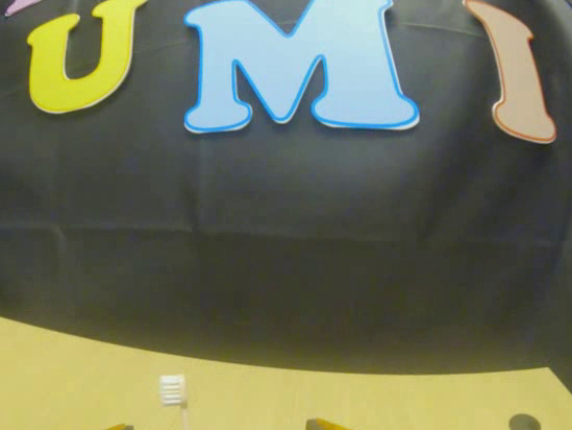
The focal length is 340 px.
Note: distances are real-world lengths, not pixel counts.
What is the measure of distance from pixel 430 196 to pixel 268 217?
0.24m

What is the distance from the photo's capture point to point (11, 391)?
254mm

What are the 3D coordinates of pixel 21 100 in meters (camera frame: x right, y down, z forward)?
(-0.553, -0.332, 0.535)

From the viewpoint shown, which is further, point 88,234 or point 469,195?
point 88,234

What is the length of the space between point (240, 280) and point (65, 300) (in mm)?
398

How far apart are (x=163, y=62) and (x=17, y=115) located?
37.5 centimetres

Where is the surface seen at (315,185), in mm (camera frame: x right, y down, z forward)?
(43, -49, 483)

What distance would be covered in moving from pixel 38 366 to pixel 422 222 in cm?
60.3

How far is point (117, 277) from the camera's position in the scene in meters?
0.55

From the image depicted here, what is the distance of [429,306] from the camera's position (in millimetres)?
472

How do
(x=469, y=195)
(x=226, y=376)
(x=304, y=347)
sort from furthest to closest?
(x=304, y=347), (x=469, y=195), (x=226, y=376)

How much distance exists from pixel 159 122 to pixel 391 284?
0.46 meters

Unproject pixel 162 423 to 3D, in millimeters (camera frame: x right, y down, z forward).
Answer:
(-124, 247, 271)

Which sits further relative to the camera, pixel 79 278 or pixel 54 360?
pixel 79 278

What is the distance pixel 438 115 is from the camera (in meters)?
0.44

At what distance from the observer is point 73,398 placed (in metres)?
0.28

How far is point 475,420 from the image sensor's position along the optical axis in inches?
11.25

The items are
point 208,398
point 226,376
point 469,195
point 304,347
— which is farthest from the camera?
point 304,347

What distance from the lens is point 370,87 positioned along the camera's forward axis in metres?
0.45

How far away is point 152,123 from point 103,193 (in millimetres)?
168

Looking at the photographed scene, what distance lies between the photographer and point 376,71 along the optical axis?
0.45 meters

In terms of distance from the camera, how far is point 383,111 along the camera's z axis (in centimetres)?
45.3

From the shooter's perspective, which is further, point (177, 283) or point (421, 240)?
point (177, 283)
